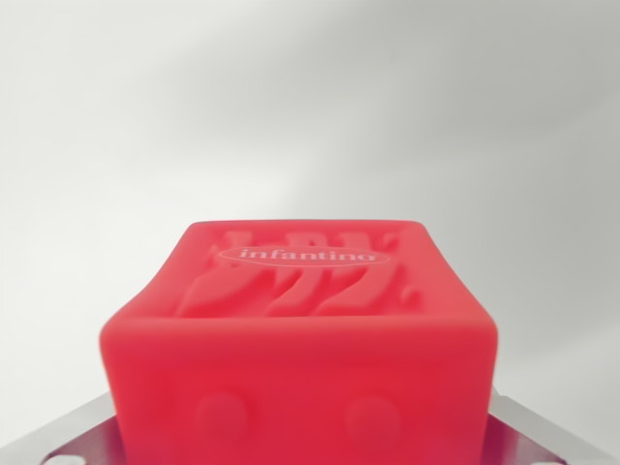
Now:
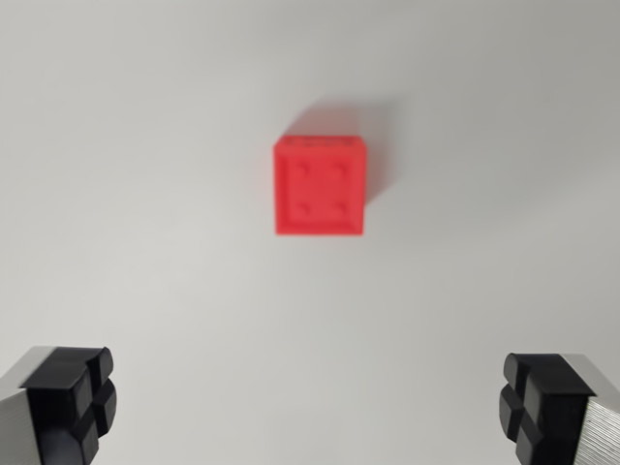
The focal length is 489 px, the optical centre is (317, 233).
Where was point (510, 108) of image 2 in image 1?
out of view
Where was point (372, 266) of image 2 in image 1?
[412, 130]
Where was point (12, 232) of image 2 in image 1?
out of view
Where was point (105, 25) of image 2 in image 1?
out of view
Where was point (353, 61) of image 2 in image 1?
out of view
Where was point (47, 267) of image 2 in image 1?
out of view
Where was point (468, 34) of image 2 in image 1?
out of view
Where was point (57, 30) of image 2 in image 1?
out of view
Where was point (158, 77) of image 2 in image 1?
out of view
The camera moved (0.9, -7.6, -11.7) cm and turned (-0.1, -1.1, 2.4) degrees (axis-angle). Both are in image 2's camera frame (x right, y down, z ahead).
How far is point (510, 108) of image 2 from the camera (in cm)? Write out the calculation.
Match in image 1: out of view, so can't triangulate
Depth by eye: about 32.0 cm
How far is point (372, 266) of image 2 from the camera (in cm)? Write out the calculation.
Match in image 1: (412, 130)
Lens distortion: small
Without the rotation = (412, 130) rotated by (0.1, 1.1, -2.4) degrees = (417, 125)
Disparity in y = 125 - 266 = -141 px
Pixels from centre = 125 - 233 = -108 px
Depth = (focal length * move down - pixels from centre * move ahead) / disparity = (489 * (-7.6) - (-108) * (-11.7)) / (-141) = (-3716.4 - 1263.6) / (-141) = -4980 / (-141) = 35.3 cm
